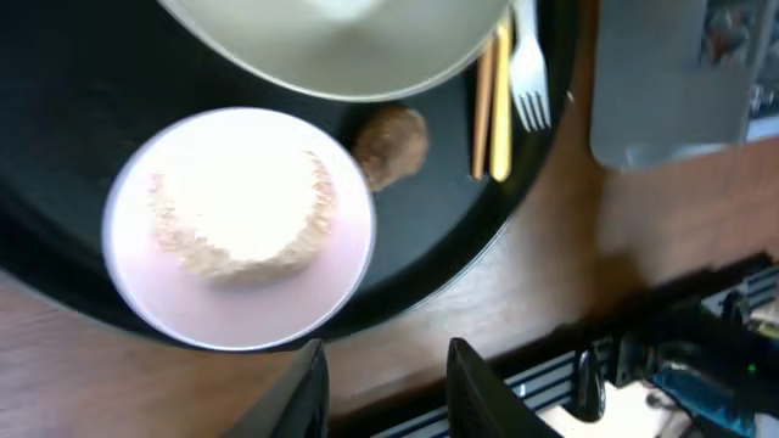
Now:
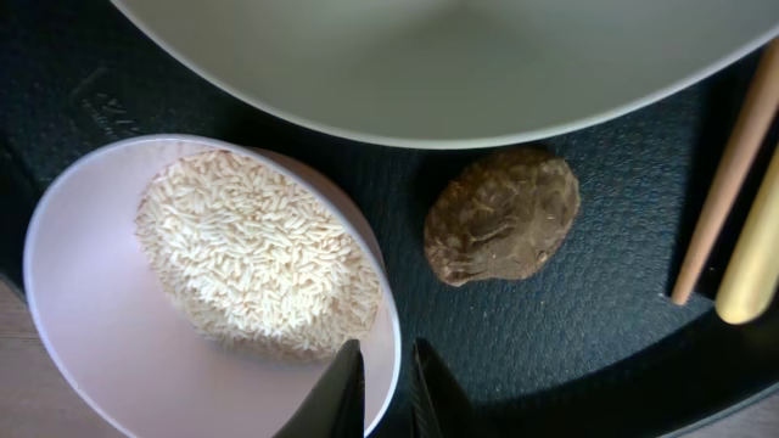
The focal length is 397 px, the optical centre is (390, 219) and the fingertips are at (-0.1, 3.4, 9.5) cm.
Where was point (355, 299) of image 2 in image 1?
[322, 213]
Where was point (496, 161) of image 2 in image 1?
[383, 112]
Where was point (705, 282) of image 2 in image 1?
[484, 164]
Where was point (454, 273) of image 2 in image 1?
[377, 177]
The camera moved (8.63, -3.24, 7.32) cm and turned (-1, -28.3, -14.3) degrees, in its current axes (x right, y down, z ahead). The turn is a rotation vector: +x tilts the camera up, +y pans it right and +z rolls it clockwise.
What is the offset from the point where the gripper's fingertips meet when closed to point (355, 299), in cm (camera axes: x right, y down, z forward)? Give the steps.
Same point in image 1: (322, 213)
Lens distortion: small
Corrected for the turn = (322, 213) rotated by (1, 28.3, 14.3) degrees = (526, 214)
Shift in x = 526 − 355 = 171 px
Pixels from centre = 526 − 390 = 136 px
Depth = (focal length × move right − pixels from centre × move ahead) / shift = (397 × 8.63 − 136 × 7.32) / 171 = (3426.11 − 995.52) / 171 = 2430.59 / 171 = 14.2 cm
Right of the camera = (x − centre x) × depth / focal length = (355 − 390) × 14.2 / 397 = -1.3 cm
Down from the camera = (y − centre y) × depth / focal length = (299 − 219) × 14.2 / 397 = 2.9 cm
From the fingertips = (right, down, depth) − fingertips = (-1.3, 2.9, 14.2) − (-0.1, 3.4, 9.5) = (-1.2, -0.5, 4.7) cm
Between the fingers? no
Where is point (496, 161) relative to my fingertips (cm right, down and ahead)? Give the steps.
Same point in image 1: (383, 112)
Lens distortion: small
Corrected for the turn = (383, 112) rotated by (1, 28.3, 14.3) degrees = (627, 118)
Shift in x = 627 − 496 = 131 px
Pixels from centre = 627 − 390 = 237 px
Depth = (focal length × move right − pixels from centre × move ahead) / shift = (397 × 8.63 − 237 × 7.32) / 131 = (3426.11 − 1734.84) / 131 = 1691.27 / 131 = 12.9 cm
Right of the camera = (x − centre x) × depth / focal length = (496 − 390) × 12.9 / 397 = 3.4 cm
Down from the camera = (y − centre y) × depth / focal length = (161 − 219) × 12.9 / 397 = -1.9 cm
From the fingertips = (right, down, depth) − fingertips = (3.4, -1.9, 12.9) − (-0.1, 3.4, 9.5) = (3.5, -5.3, 3.4) cm
Between the fingers? no
